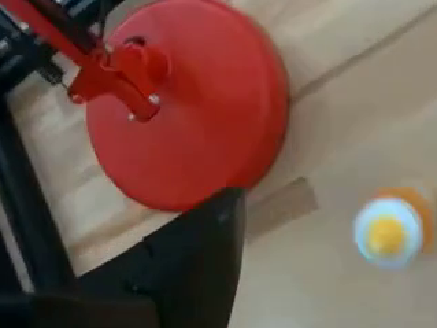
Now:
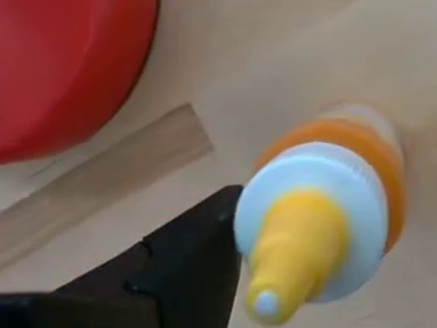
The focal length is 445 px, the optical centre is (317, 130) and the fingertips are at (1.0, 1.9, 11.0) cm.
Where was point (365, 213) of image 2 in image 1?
[408, 229]
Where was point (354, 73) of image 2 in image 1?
[408, 158]
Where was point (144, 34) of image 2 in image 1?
[279, 136]
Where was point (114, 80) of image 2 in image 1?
[262, 163]
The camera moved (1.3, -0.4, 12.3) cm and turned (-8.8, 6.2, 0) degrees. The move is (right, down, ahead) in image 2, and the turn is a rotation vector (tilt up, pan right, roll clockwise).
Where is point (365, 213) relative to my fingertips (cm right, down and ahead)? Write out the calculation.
In image 1: (408, 229)
Lens distortion: small
Without the rotation = (408, 229) rotated by (8.8, -6.2, 0) degrees = (357, 158)
Parallax in y = 158 − 213 = -55 px
Pixels from centre = 158 − 130 = 28 px
Depth = (focal length × move down − pixels from centre × move ahead) ÷ parallax = (445 × (-0.4) − 28 × 12.3) ÷ (-55) = (-178 − 344.4) ÷ (-55) = -522.4 ÷ (-55) = 9.5 cm
Right of the camera = (x − centre x) × depth ÷ focal length = (365 − 317) × 9.5 ÷ 445 = 1.0 cm
Down from the camera = (y − centre y) × depth ÷ focal length = (213 − 130) × 9.5 ÷ 445 = 1.8 cm
From the fingertips = (right, down, depth) − fingertips = (1.0, 1.8, 9.5) − (1.0, 1.9, 11.0) = (0.0, -0.1, -1.5) cm
Between the fingers? yes
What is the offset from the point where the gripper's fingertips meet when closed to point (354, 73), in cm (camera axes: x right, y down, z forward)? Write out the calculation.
In image 1: (408, 158)
Lens distortion: small
Without the rotation = (408, 158) rotated by (8.8, -6.2, 0) degrees = (359, 90)
Parallax in y = 90 − 73 = 17 px
Pixels from centre = 90 − 130 = -40 px
Depth = (focal length × move down − pixels from centre × move ahead) ÷ parallax = (445 × (-0.4) − (-40) × 12.3) ÷ 17 = (-178 − (-492)) ÷ 17 = 314 ÷ 17 = 18.5 cm
Right of the camera = (x − centre x) × depth ÷ focal length = (354 − 317) × 18.5 ÷ 445 = 1.5 cm
Down from the camera = (y − centre y) × depth ÷ focal length = (73 − 130) × 18.5 ÷ 445 = -2.4 cm
From the fingertips = (right, down, depth) − fingertips = (1.5, -2.4, 18.5) − (1.0, 1.9, 11.0) = (0.5, -4.3, 7.5) cm
Between the fingers? no
